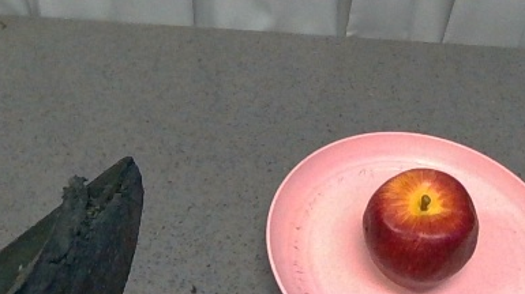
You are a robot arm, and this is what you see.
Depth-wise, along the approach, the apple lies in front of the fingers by one hundred ninety millimetres.
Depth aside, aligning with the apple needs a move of sixty-three millimetres right and one hundred ninety-eight millimetres down.
